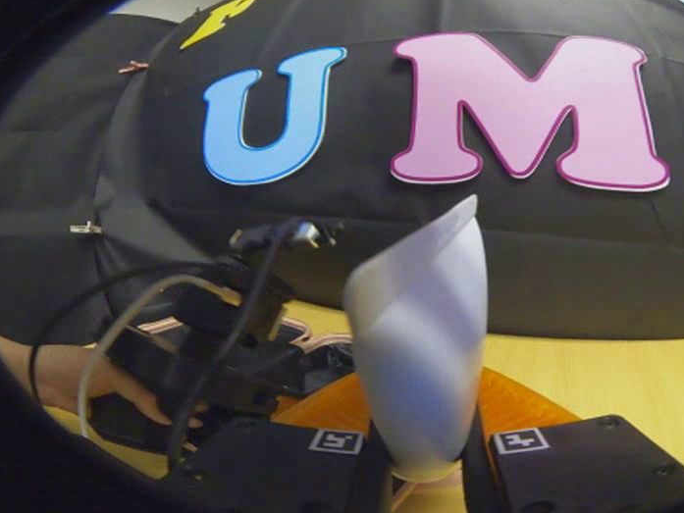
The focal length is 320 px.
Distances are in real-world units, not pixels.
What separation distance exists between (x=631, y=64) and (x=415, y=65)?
31.4 cm

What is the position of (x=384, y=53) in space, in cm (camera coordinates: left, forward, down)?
(-4.0, 37.3, -34.6)

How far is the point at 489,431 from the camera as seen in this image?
0.074 m

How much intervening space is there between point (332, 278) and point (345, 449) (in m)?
0.498

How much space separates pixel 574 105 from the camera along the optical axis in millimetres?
257

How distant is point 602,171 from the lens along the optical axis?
0.263 metres

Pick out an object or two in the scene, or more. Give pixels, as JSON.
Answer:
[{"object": "white soft tube", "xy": [418, 337]}]

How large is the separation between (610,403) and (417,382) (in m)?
0.378

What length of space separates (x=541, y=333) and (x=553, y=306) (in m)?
0.067

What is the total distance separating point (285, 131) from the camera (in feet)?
1.567

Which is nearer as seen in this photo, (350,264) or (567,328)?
(567,328)

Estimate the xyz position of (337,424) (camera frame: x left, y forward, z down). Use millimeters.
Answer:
(5, 88, 61)

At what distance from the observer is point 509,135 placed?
31.3 cm

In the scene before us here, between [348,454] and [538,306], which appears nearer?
[348,454]

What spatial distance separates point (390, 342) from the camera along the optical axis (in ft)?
0.198

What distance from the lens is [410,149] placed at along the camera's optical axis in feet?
1.263

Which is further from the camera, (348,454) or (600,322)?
(600,322)

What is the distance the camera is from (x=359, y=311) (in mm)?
62
